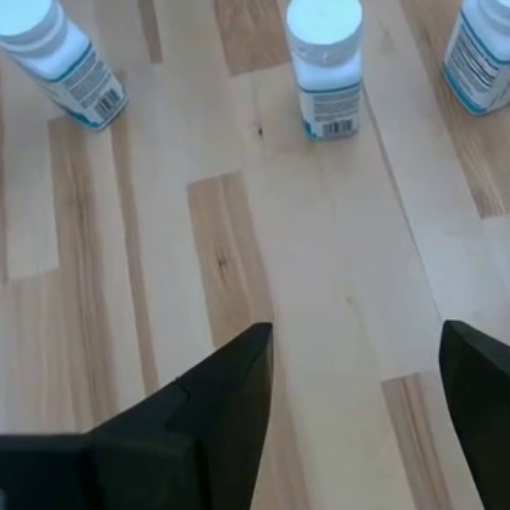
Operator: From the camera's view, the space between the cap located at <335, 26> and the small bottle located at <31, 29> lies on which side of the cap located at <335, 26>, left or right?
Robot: left
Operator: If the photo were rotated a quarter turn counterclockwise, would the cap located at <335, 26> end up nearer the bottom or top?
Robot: top
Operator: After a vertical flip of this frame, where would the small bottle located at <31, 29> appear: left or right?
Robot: left
